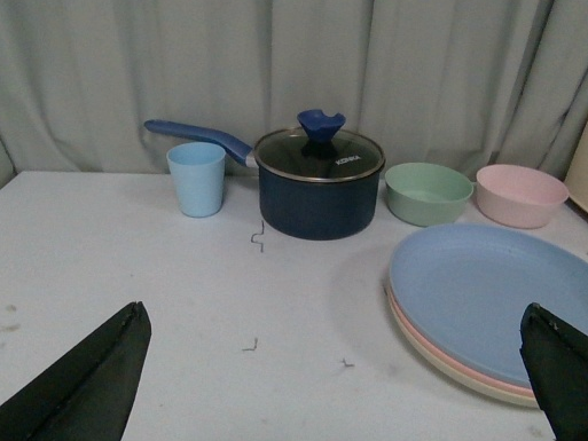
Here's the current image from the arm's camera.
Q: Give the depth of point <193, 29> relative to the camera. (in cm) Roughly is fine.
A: Its depth is about 57 centimetres.
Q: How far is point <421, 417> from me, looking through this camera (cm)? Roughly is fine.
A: Maybe 37 centimetres.
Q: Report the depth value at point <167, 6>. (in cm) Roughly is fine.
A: 55 centimetres from the camera.
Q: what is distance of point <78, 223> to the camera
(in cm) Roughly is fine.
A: The camera is 59 centimetres from point <78, 223>.
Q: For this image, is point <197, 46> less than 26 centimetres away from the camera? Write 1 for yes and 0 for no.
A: 0
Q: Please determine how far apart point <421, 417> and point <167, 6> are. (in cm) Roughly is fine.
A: The distance is about 52 centimetres.
